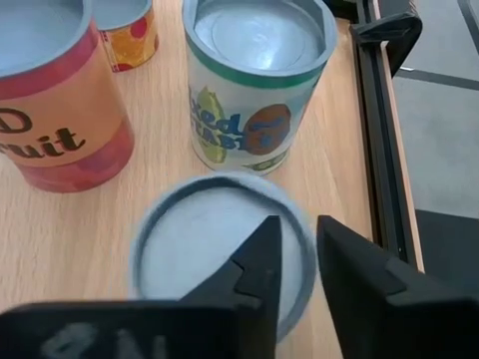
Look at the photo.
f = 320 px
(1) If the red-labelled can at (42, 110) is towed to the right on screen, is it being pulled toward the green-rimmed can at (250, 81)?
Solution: Yes
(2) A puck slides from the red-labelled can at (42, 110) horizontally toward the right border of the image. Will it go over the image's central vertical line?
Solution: Yes
